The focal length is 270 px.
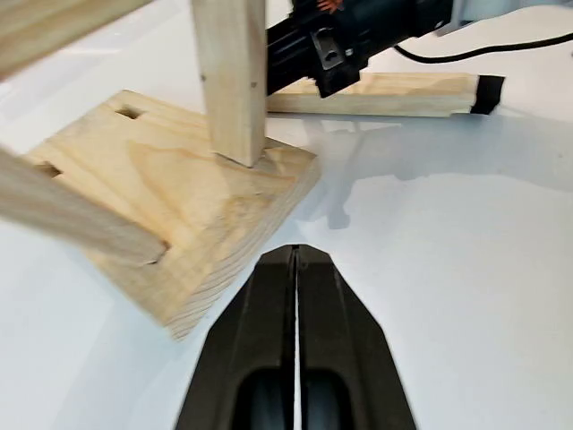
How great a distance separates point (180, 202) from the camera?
0.593 ft

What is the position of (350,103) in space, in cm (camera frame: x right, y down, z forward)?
(5.0, -11.2, 23.2)

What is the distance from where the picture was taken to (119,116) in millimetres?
260

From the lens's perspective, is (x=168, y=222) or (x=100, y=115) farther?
(x=100, y=115)

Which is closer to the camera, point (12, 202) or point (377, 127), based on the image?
point (12, 202)

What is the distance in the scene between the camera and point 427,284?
0.490 ft

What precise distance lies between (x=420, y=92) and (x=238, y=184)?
162 millimetres

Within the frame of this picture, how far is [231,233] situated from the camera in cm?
16.1

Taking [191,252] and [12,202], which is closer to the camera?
[12,202]

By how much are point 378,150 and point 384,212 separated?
0.209 feet

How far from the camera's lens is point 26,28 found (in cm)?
8.8

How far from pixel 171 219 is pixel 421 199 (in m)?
0.165

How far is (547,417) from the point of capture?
10.6 centimetres

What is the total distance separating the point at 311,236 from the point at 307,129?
11.8 cm

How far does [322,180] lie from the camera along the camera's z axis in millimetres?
207

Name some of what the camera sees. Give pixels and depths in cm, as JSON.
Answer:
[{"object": "loose leg", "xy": [375, 94], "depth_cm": 22.6}]

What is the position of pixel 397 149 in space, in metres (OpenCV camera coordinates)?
(0.083, -0.067, 0.215)

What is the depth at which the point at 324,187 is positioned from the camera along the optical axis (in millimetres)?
202
